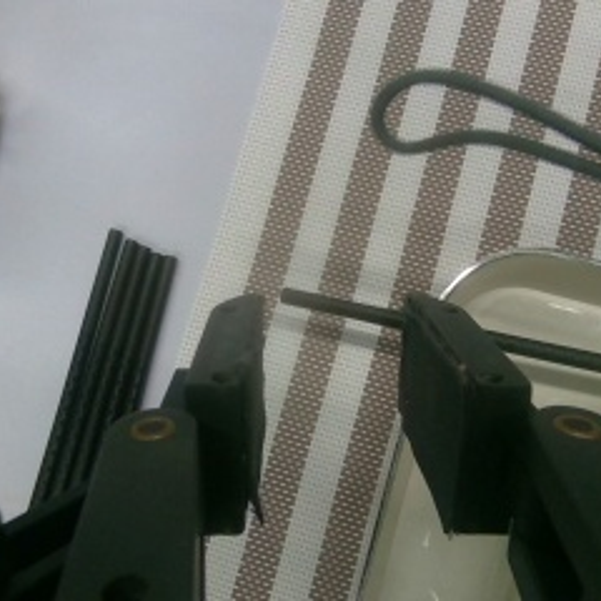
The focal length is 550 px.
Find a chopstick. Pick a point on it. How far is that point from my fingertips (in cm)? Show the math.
Where the fingertips would meet: at (328, 333), depth ~ 11.2 cm
Chopstick: at (131, 281), depth ~ 17.7 cm
Ahead = object depth - fingertip depth = 17.7 - 11.2 = 6.5 cm
Right of the fingertips ~ -5.9 cm
Down from the fingertips ~ -1.3 cm
Distance = sqrt(ahead**2 + right**2 + down**2) = sqrt(6.5**2 + (-5.9)**2 + (-1.3)**2) = 8.9 cm
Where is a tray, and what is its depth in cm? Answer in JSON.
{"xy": [552, 296], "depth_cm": 16.6}
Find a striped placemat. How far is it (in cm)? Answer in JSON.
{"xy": [356, 224], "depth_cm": 17.5}
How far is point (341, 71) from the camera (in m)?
0.181
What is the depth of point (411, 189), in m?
0.175
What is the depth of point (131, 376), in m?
0.174
